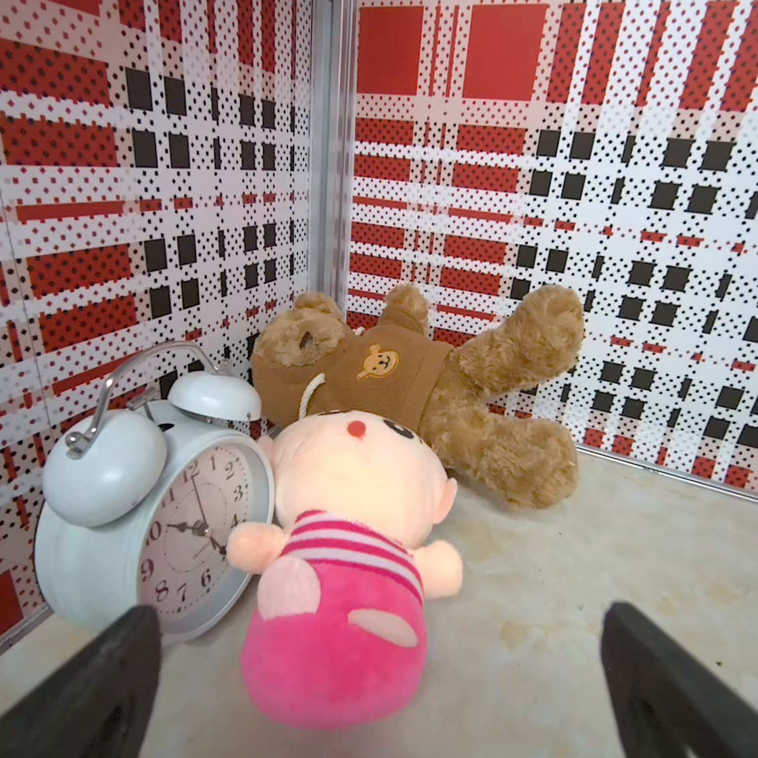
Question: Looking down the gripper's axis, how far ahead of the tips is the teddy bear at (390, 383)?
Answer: 28 cm

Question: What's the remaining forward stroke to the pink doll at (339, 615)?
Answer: 7 cm

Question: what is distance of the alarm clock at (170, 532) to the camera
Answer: 23 cm

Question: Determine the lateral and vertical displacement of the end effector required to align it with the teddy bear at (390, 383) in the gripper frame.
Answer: 1 cm right, then 10 cm down

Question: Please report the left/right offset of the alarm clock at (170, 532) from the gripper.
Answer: 10 cm left

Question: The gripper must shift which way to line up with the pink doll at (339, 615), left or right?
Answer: left

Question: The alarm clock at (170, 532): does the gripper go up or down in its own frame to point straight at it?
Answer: down

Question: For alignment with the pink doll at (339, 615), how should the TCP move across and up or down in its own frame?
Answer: 2 cm left, then 10 cm down

